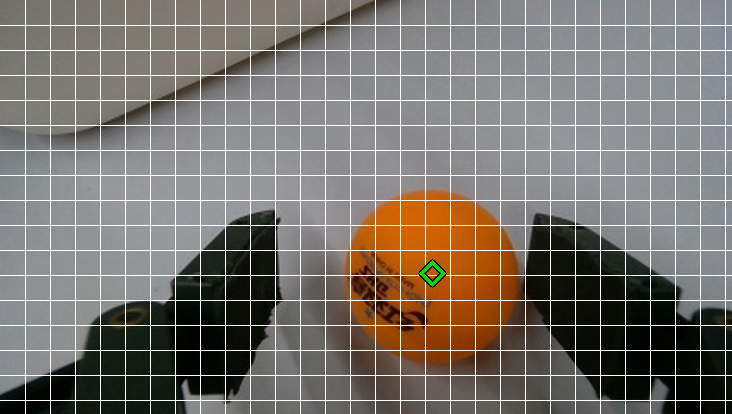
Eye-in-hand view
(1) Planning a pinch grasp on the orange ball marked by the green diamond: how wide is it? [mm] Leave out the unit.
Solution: 38
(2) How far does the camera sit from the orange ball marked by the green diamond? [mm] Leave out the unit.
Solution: 73
